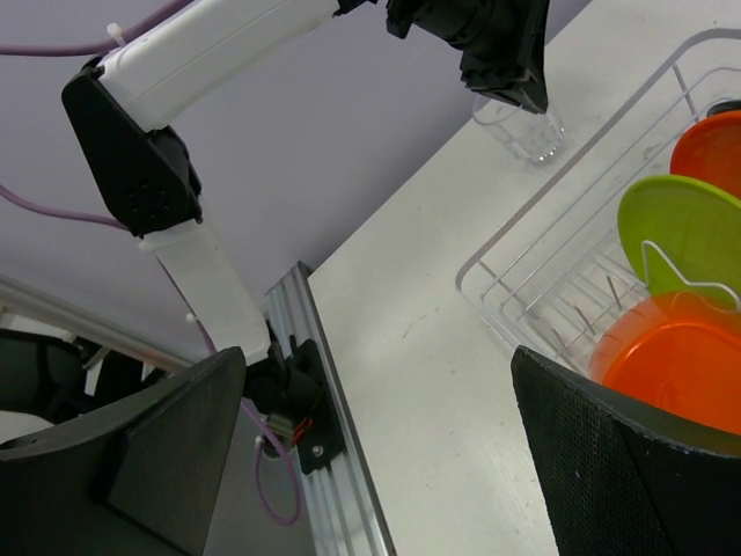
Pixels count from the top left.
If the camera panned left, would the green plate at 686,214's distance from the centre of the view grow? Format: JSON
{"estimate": "yes"}

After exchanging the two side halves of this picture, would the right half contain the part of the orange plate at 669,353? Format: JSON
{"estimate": "no"}

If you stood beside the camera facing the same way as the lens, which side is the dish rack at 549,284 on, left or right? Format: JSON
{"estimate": "right"}

